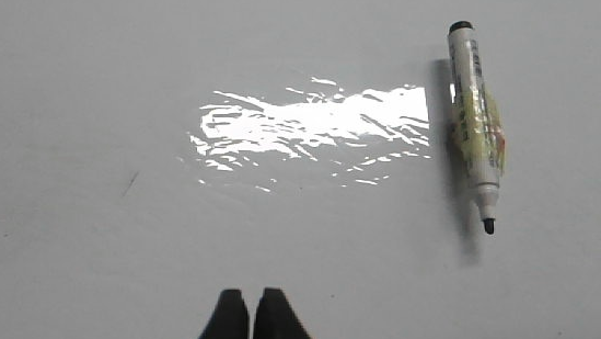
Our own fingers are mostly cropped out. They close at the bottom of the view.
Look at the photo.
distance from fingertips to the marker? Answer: I estimate 22.0 cm.
